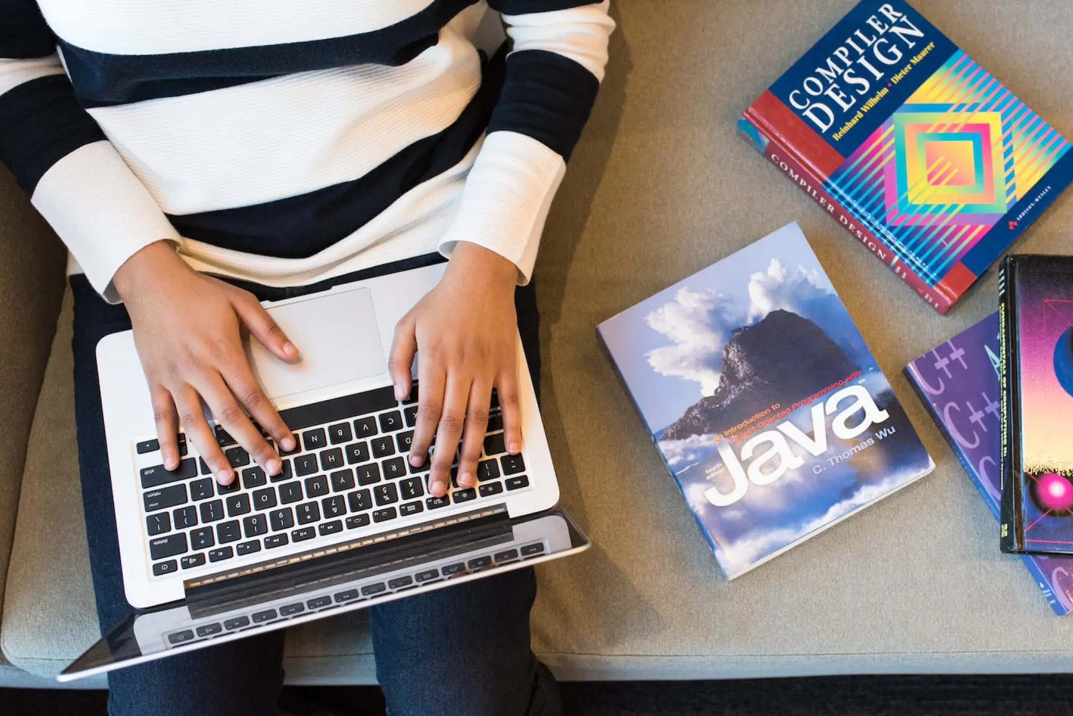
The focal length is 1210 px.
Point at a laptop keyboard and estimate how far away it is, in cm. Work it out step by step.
Position in the image: (307, 484)
Endpoints: (148, 519), (502, 442)
Span in the image = sqrt((502 - 148)**2 + (519 - 442)**2) = 362 px
Real span ~ 26.3 cm
Distance = focal length * real span / span in the image = 1210 * 26.3 / 362 = 87.9 cm
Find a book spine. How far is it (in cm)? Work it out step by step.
Position in the image: (1008, 413)
Endpoints: (1005, 256), (1011, 551)
Span in the image = sqrt((1011 - 1005)**2 + (551 - 256)**2) = 295 px
Real span ~ 23.7 cm
Distance = focal length * real span / span in the image = 1210 * 23.7 / 295 = 97.2 cm
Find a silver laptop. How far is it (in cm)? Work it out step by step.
Position in the image: (315, 498)
Endpoints: (120, 542), (544, 432)
Span in the image = sqrt((544 - 120)**2 + (542 - 432)**2) = 438 px
Real span ~ 31.7 cm
Distance = focal length * real span / span in the image = 1210 * 31.7 / 438 = 87.6 cm
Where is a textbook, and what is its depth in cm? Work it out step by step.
Position in the image: (762, 401)
Endpoints: (692, 277), (836, 522)
Span in the image = sqrt((836 - 692)**2 + (522 - 277)**2) = 284 px
Real span ~ 23.5 cm
Distance = focal length * real span / span in the image = 1210 * 23.5 / 284 = 100.1 cm
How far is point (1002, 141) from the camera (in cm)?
105.8
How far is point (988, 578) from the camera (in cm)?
99.0
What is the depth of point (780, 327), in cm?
102.4
